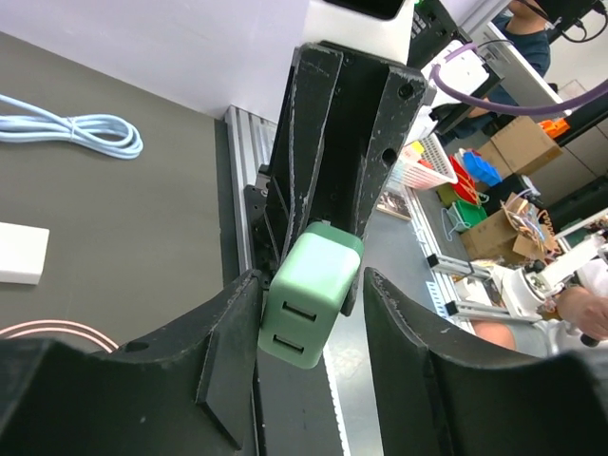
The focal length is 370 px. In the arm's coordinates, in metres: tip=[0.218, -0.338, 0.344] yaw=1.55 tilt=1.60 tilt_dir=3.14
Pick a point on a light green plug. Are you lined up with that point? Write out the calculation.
Light green plug: pixel (315, 275)
Where the gripper would land if it went straight down: (311, 276)
Error right in the image ~ -0.007 m
Error up in the image ~ -0.010 m
Image right, in the arm's axes = (cos(yaw), sin(yaw)) = (cos(1.55), sin(1.55)) = (0.021, 1.000)
Image up, in the arm's axes = (-sin(yaw), cos(yaw)) = (-1.000, 0.021)
Move = error right * image right + error up * image up = -0.007 * (0.021, 1.000) + (-0.010) * (-1.000, 0.021) = (0.010, -0.007) m
Target = tip + move = (0.218, -0.338) + (0.010, -0.007) = (0.228, -0.345) m
Distance to move = sqrt(0.010**2 + (-0.007)**2) = 0.012 m
Lined up (within 0.02 m)? 0.012 < 0.02, so yes
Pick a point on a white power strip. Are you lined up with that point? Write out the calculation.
White power strip: pixel (22, 242)
Where the gripper would land if it went straight down: (311, 276)
Error right in the image ~ -0.155 m
Error up in the image ~ 0.146 m
Image right, in the arm's axes = (cos(yaw), sin(yaw)) = (cos(1.55), sin(1.55)) = (0.021, 1.000)
Image up, in the arm's axes = (-sin(yaw), cos(yaw)) = (-1.000, 0.021)
Move = error right * image right + error up * image up = -0.155 * (0.021, 1.000) + 0.146 * (-1.000, 0.021) = (-0.149, -0.152) m
Target = tip + move = (0.218, -0.338) + (-0.149, -0.152) = (0.069, -0.490) m
Distance to move = sqrt((-0.149)**2 + (-0.152)**2) = 0.213 m
Lined up (within 0.02 m)? 0.213 >= 0.02, so no
